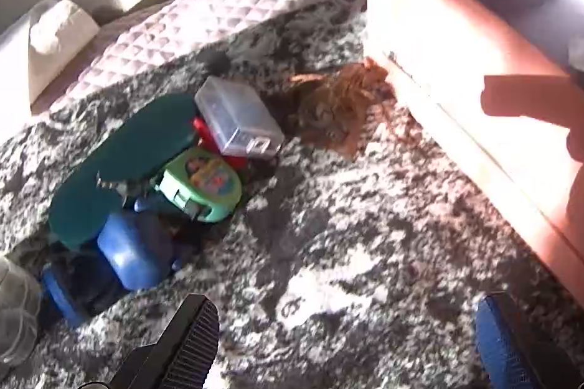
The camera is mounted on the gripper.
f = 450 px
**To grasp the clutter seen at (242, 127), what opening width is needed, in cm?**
4.7 cm.

